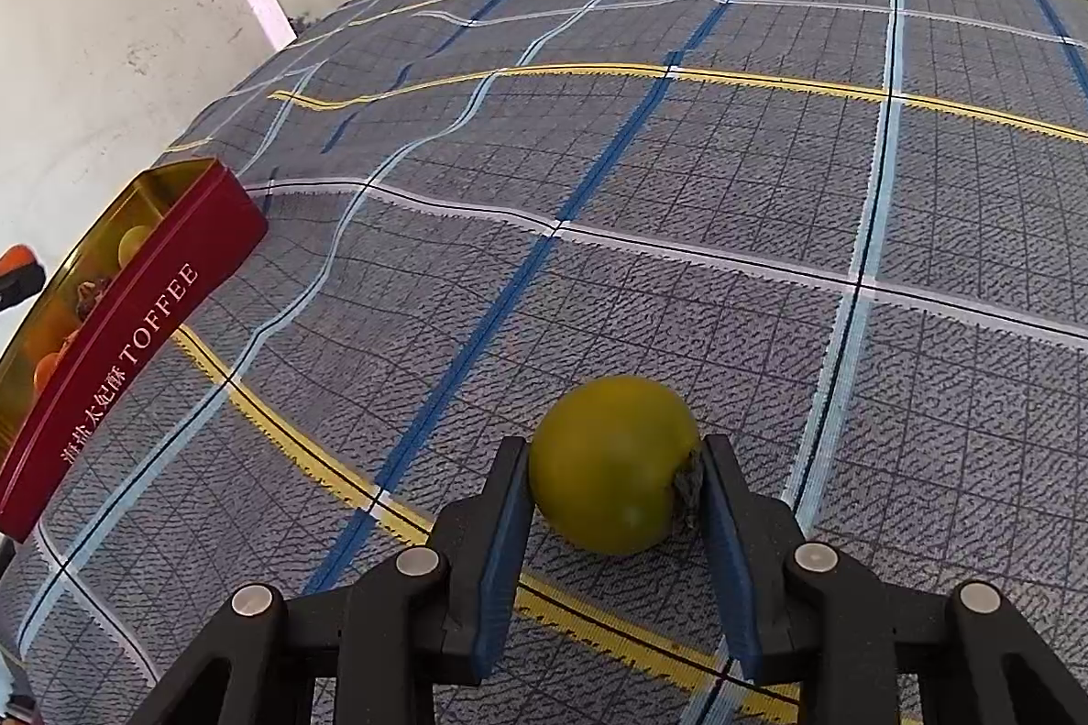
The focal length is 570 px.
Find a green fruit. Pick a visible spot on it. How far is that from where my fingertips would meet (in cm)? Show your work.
Where the fingertips would meet: pixel (617, 464), depth: about 12.9 cm
Green fruit: pixel (608, 453), depth: about 10.1 cm
Forward = object depth - fingertip depth = 10.1 - 12.9 = -2.8 cm
Right of the fingertips: about -0.2 cm
Down from the fingertips: about -1.0 cm
Straight-line distance = sqrt(forward^2 + right^2 + down^2) = sqrt((-2.8)^2 + (-0.2)^2 + (-1.0)^2) = 3.0 cm
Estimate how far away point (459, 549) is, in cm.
7.8
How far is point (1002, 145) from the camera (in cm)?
17.2
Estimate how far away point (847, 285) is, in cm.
15.2
